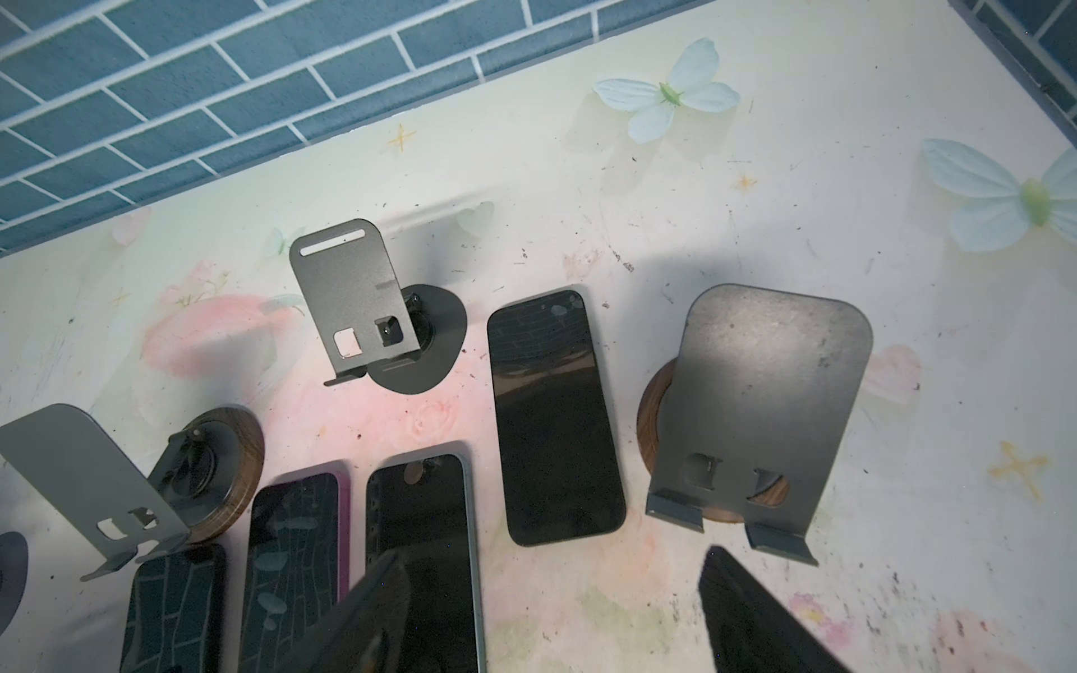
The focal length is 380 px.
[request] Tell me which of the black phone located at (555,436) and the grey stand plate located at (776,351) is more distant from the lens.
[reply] That's the black phone.
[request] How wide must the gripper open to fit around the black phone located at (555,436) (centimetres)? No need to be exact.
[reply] My estimate is 7 centimetres.
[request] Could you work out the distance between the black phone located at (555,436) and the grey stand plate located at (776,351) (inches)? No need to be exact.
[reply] My estimate is 5 inches.
